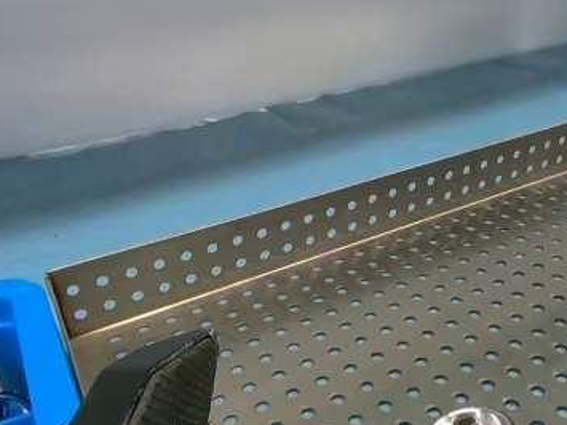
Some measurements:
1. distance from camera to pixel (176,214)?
around 47.9cm
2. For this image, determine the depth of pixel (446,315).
around 33.2cm
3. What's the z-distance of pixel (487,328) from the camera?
around 31.8cm
